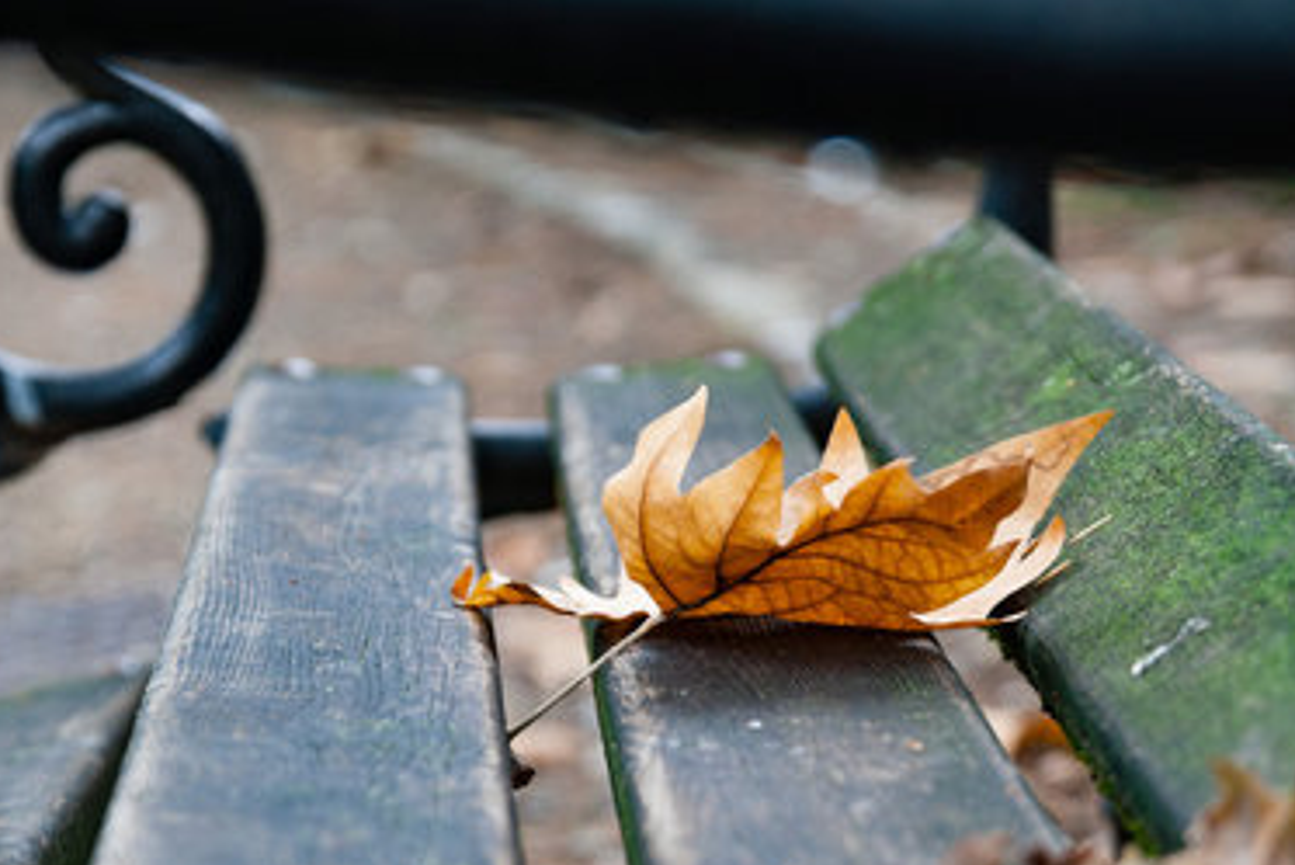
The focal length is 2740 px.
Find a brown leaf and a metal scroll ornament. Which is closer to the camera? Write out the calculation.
Brown leaf: pixel (817, 536), depth ≈ 68.5 cm
Metal scroll ornament: pixel (53, 231), depth ≈ 106.8 cm
Depths: 68.5 < 106.8
Closer to the camera: brown leaf
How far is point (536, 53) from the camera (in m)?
0.487
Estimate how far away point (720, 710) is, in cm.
66.8
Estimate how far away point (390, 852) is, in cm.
60.5
